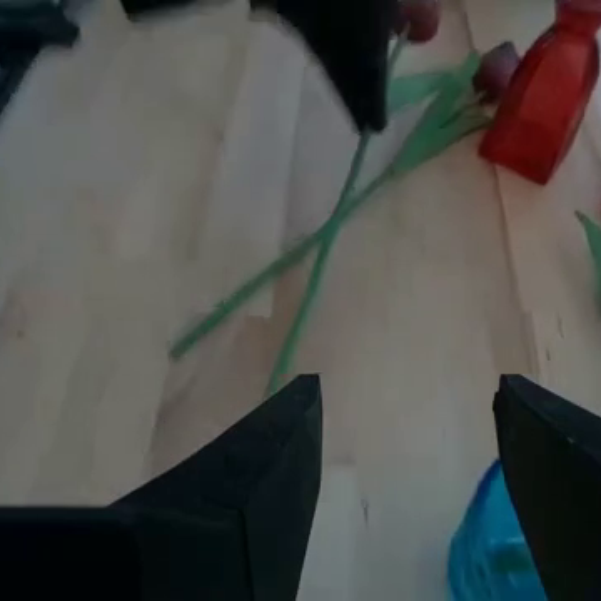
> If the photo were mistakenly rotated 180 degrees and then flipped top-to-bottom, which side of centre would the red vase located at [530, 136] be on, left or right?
left
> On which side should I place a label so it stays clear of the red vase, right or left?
left
